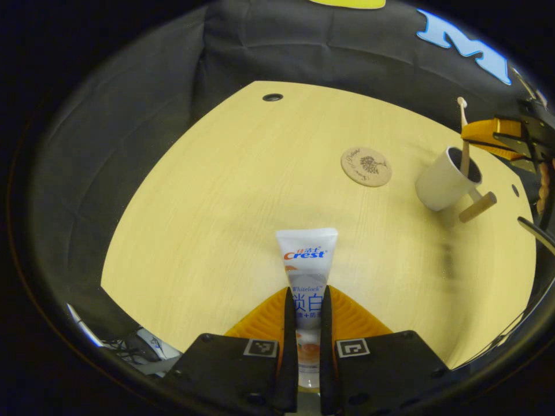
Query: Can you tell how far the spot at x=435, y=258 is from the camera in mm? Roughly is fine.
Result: 200
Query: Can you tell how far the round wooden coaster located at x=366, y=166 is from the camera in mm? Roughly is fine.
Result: 288
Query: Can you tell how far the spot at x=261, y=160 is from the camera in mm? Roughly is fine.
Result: 312
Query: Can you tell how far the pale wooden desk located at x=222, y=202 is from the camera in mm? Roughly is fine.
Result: 277
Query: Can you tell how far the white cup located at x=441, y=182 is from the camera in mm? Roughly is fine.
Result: 192
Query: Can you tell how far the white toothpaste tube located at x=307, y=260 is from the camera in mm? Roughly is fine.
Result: 119
